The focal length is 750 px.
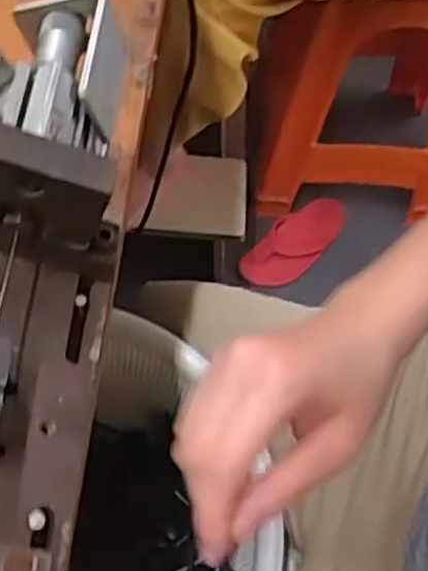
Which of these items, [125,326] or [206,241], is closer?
[125,326]

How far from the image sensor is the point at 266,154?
1.26 metres

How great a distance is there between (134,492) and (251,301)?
188 millimetres

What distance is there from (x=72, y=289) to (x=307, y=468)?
15.4cm

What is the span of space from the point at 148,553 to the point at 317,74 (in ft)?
2.55

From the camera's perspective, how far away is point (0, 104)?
352 millimetres

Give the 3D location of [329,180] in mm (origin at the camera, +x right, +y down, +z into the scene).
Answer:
(193, -174, 1310)

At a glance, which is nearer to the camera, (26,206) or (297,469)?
(297,469)

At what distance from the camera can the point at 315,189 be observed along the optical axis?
1.34 metres

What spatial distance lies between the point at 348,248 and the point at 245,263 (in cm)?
17.9

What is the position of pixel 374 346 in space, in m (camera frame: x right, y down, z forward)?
(0.071, 0.028, 0.336)

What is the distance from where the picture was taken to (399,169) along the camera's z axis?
1298 millimetres

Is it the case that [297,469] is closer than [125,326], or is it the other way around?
[297,469]

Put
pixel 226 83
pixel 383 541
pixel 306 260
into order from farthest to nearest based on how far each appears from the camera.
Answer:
1. pixel 306 260
2. pixel 226 83
3. pixel 383 541

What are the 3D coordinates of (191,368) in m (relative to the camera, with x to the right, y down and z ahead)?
(-0.018, 0.065, 0.587)

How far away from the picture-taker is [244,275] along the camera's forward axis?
1313mm

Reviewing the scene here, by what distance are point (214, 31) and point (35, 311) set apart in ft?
1.75

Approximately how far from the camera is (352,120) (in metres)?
1.64

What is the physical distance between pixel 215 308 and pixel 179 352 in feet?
0.22

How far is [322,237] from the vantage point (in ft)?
4.29

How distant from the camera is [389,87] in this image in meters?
1.59

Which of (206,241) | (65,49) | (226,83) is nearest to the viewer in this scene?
(65,49)

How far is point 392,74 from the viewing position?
1.55 meters
